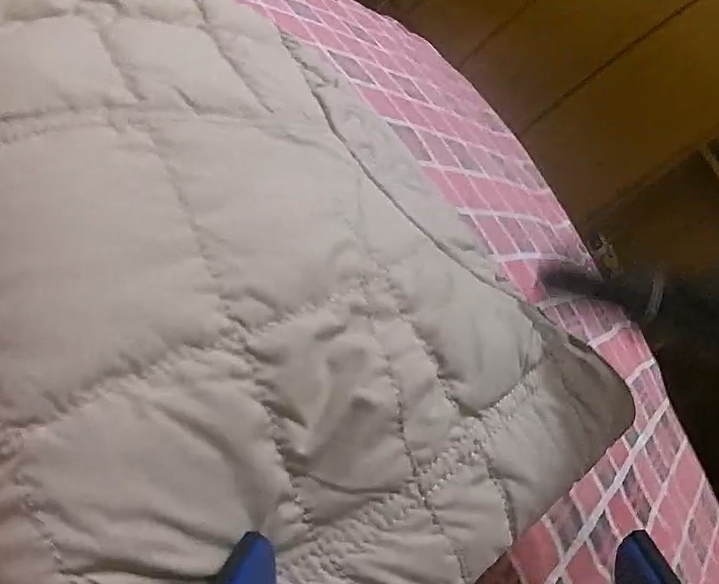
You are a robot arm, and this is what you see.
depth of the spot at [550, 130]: 1749 mm.
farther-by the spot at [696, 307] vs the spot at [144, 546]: 63 mm.
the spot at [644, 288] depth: 171 mm.
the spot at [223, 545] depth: 111 mm.
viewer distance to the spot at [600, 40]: 1606 mm.
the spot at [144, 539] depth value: 99 mm.
